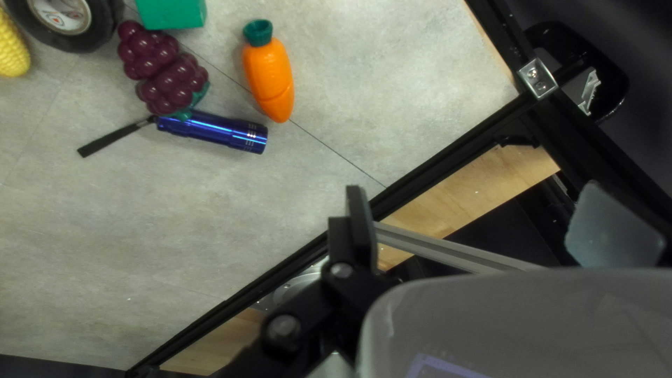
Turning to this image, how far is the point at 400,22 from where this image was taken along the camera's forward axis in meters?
0.287

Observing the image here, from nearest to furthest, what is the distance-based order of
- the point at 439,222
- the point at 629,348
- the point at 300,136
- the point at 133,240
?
the point at 629,348 → the point at 300,136 → the point at 133,240 → the point at 439,222

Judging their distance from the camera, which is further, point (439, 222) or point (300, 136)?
point (439, 222)

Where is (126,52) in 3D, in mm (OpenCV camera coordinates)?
(-134, -90, 244)

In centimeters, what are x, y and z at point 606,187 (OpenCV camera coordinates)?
(9.9, -0.2, 13.6)

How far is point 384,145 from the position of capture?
0.377 m

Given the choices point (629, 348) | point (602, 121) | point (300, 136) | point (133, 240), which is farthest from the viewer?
point (133, 240)

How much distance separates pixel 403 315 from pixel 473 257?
281 mm

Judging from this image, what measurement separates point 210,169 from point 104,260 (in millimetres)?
200

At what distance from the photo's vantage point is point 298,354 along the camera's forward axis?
95 mm

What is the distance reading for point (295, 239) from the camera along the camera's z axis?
1.543ft

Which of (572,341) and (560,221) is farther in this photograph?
(560,221)

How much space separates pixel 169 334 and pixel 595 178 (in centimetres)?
61.1

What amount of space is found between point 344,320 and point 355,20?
24.0cm

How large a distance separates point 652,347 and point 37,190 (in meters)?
0.445

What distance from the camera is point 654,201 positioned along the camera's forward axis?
0.256 m

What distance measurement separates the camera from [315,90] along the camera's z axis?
32.0 cm

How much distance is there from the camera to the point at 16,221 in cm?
38.2

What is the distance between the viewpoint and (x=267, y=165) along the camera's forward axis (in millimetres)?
374

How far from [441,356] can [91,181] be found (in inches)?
15.12

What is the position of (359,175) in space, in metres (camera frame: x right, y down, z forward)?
(0.027, -0.017, 0.403)

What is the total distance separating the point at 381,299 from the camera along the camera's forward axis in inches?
3.15

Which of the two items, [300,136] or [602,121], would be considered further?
[602,121]
